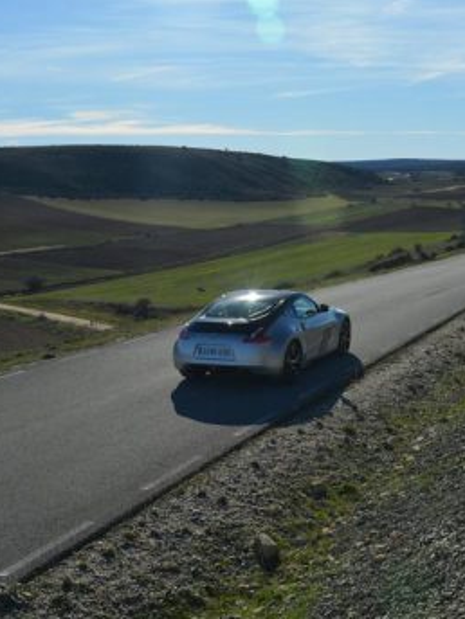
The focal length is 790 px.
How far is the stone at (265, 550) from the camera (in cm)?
666.4
